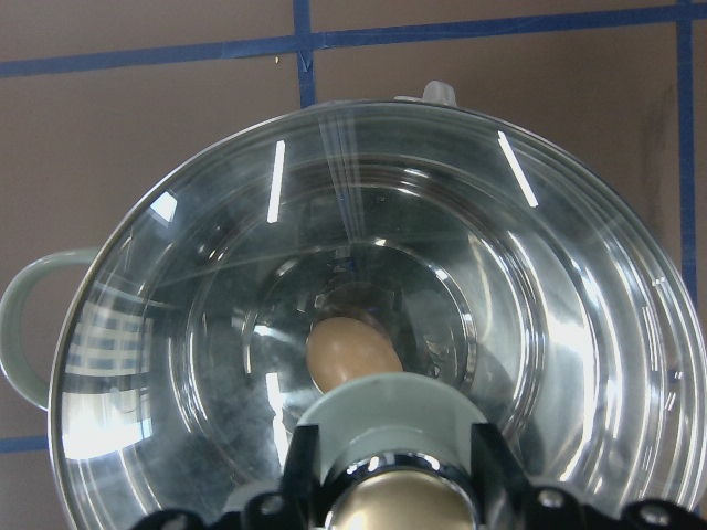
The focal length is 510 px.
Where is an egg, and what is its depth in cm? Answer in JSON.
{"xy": [347, 348], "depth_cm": 27.9}
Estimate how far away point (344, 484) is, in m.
0.135
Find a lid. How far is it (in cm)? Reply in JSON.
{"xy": [433, 225], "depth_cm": 26.9}
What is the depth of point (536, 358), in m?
0.264
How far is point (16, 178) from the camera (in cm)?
31.8
